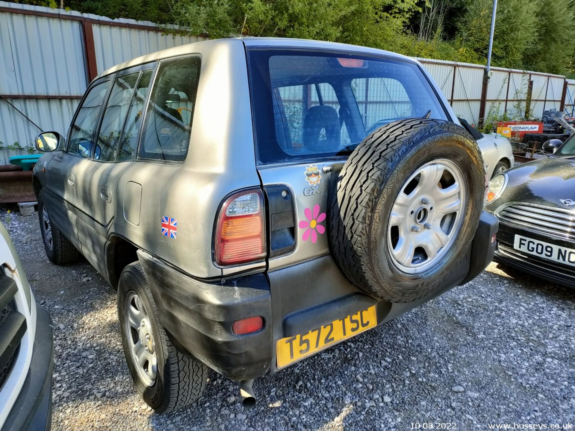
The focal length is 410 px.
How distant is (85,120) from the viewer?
10.5ft

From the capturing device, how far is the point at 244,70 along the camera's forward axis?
69.2 inches

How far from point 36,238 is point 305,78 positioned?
14.3 feet

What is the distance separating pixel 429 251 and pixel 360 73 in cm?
103

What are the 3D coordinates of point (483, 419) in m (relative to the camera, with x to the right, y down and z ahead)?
(0.99, 1.03, 2.07)

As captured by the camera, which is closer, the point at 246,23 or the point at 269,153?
the point at 269,153

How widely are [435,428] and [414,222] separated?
1028 mm

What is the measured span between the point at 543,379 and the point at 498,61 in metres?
23.7

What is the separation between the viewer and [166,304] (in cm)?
181

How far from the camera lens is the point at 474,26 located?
21281 millimetres

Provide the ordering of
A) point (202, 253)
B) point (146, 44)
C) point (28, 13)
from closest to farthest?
point (202, 253)
point (28, 13)
point (146, 44)

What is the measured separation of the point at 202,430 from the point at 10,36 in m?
7.13

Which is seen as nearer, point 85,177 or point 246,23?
point 85,177

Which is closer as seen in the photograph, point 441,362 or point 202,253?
point 202,253

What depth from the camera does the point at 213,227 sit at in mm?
1592

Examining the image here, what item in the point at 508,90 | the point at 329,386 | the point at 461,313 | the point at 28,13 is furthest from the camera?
the point at 508,90

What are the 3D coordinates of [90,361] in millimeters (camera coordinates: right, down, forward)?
(-1231, 913, 2559)

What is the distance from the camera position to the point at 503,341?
8.96 feet

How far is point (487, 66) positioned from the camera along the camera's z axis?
14891 mm

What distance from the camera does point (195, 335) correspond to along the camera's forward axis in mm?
1671

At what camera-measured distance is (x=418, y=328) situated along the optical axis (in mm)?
2893

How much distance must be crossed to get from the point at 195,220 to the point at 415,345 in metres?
1.83

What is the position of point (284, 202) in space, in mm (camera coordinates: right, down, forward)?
(-11, -55, 1691)
